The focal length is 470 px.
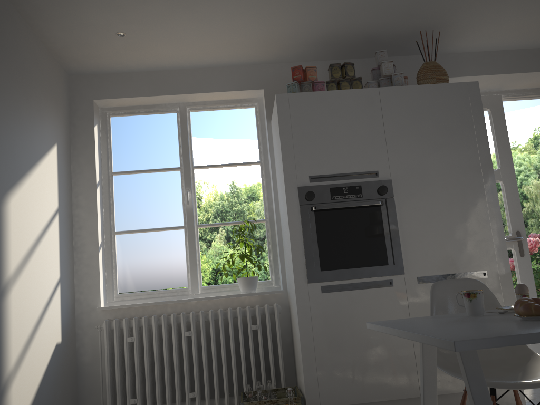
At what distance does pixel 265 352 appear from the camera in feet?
10.8

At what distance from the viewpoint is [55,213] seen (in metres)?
3.05

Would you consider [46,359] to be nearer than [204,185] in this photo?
Yes

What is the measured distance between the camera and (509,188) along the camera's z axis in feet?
12.8

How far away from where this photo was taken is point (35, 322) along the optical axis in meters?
2.63

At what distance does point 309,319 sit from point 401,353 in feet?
1.95

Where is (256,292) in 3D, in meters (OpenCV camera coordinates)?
(-0.10, 0.50, 3.26)

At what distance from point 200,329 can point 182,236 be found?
0.73 m

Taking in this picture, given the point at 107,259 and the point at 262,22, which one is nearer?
the point at 262,22

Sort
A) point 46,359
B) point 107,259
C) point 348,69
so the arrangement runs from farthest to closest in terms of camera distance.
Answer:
1. point 107,259
2. point 348,69
3. point 46,359

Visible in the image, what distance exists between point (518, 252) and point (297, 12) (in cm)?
259

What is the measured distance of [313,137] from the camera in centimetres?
302

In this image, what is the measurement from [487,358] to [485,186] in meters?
1.33

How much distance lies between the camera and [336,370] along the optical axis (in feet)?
9.17

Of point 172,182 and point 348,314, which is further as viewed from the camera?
point 172,182

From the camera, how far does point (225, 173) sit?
12.4 metres

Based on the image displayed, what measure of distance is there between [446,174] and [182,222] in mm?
1928

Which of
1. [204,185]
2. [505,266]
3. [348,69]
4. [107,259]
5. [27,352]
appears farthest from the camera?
[204,185]

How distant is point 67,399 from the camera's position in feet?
9.80

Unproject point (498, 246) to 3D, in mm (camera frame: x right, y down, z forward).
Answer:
(1455, 164, 2975)

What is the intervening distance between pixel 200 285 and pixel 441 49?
2614 mm

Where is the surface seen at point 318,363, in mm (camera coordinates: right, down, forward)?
(289, 855, 2797)

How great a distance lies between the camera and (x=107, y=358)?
10.1 feet
